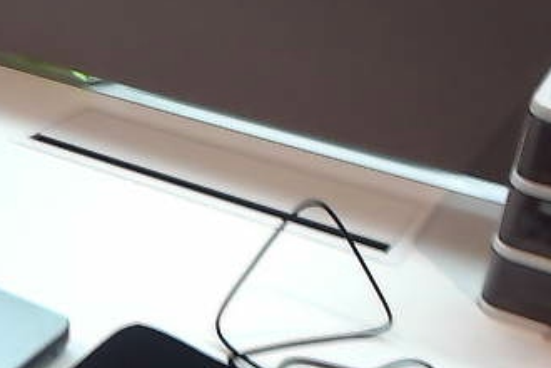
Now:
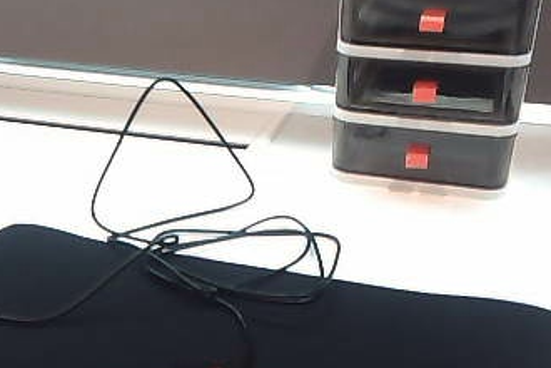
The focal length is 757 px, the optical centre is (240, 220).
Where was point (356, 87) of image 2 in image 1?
[525, 223]
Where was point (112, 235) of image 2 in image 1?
[233, 354]
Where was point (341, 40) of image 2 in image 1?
[517, 173]
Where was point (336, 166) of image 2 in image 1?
[485, 298]
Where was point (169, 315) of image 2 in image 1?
out of view
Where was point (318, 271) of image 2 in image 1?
out of view
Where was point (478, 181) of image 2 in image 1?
out of view
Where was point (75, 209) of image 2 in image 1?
[200, 315]
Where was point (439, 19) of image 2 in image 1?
out of view
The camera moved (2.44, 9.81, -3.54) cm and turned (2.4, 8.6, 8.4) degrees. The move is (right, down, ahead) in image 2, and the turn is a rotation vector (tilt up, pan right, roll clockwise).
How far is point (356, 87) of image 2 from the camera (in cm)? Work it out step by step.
Match in image 1: (525, 223)
Lens distortion: small
Without the rotation = (525, 223) rotated by (-2.4, -8.6, -8.4) degrees = (401, 222)
Parallax in y = 222 - 87 = 135 px
Pixels from centre = 222 - 220 = 2 px
Depth = (focal length × move down - pixels from centre × move ahead) / parallax = (757 × 9.81 - 2 × (-3.54)) / 135 = (7426.17 - (-7.08)) / 135 = 7433.25 / 135 = 55.1 cm
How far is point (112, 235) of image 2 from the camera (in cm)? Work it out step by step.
Match in image 1: (233, 354)
Lens distortion: small
Without the rotation = (233, 354) rotated by (-2.4, -8.6, -8.4) degrees = (141, 397)
Parallax in y = 397 - 235 = 162 px
Pixels from centre = 397 - 220 = 177 px
Depth = (focal length × move down - pixels from centre × move ahead) / parallax = (757 × 9.81 - 177 × (-3.54)) / 162 = (7426.17 - (-626.58)) / 162 = 8052.75 / 162 = 49.7 cm
